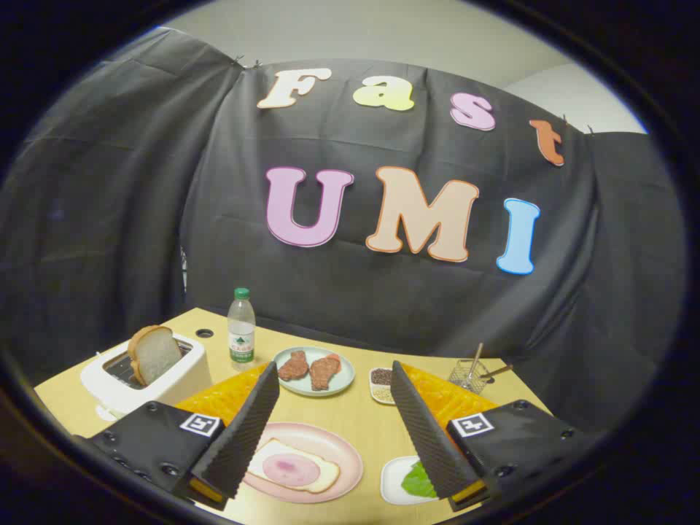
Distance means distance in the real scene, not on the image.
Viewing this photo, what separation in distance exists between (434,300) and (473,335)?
232mm

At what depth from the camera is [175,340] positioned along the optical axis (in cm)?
27.5

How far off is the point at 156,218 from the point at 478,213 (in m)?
1.220

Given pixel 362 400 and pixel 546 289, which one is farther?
pixel 546 289

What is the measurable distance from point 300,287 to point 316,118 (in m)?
0.767

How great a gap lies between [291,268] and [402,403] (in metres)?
0.773

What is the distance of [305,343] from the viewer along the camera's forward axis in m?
0.690

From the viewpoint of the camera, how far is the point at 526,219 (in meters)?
0.735

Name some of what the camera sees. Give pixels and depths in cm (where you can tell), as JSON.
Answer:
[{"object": "green dish", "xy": [316, 391], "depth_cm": 42.9}, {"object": "small dish", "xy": [378, 387], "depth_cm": 46.7}, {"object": "white tray", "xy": [395, 481]}, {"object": "bread slice", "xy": [154, 355], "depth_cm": 22.5}, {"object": "water bottle", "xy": [241, 326]}, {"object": "pink plate", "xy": [345, 456]}]

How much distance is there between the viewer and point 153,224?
687 mm

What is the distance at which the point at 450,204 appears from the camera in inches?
29.99

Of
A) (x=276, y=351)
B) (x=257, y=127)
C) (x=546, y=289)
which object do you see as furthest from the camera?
(x=257, y=127)

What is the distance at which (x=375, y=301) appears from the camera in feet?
2.683

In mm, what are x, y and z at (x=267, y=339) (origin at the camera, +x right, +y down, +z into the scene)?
(-254, 268, 667)

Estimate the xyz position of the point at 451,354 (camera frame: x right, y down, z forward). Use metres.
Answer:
(0.390, 0.398, 0.789)

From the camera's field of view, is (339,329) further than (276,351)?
Yes

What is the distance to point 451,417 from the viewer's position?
0.071 m

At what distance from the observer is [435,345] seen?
2.653ft
